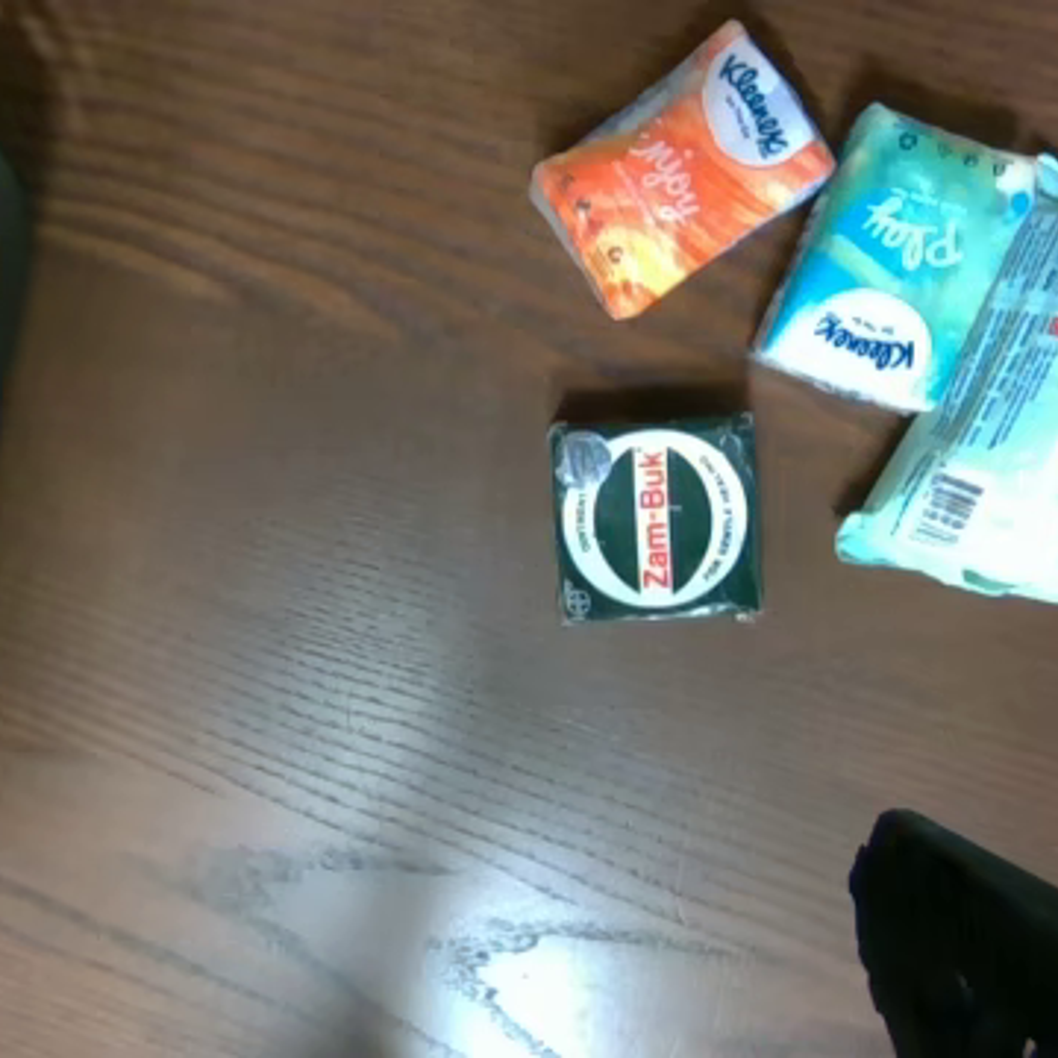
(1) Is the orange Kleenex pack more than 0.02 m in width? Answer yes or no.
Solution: Yes.
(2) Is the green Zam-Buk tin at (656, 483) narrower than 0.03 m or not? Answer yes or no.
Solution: No.
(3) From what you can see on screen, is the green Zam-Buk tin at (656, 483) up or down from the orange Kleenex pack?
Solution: down
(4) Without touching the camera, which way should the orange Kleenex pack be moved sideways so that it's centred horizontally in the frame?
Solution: left
